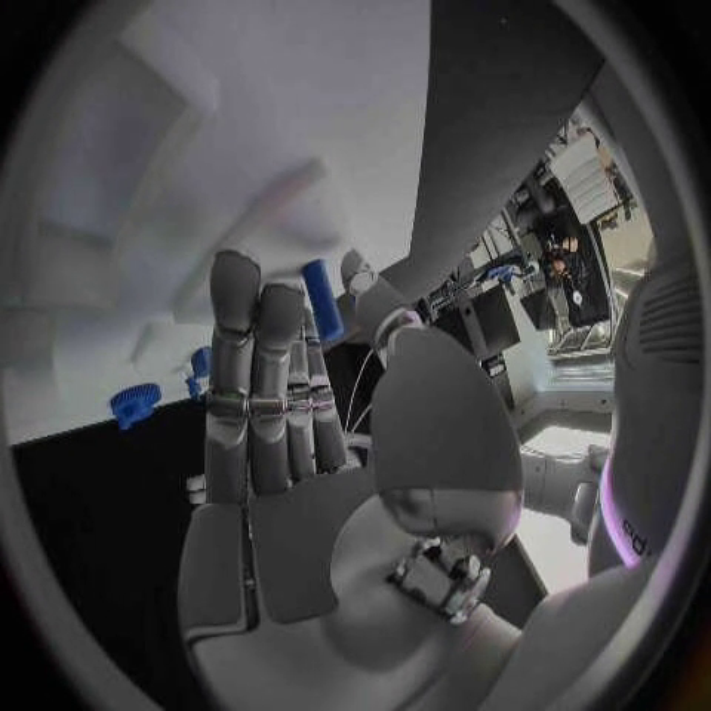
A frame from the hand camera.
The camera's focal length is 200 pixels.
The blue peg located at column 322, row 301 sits 11.8 cm from the camera.
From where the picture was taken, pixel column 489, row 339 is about 96.5 cm away.
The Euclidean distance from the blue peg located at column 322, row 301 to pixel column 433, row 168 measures 9.7 cm.
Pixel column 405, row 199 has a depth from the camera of 11.3 cm.
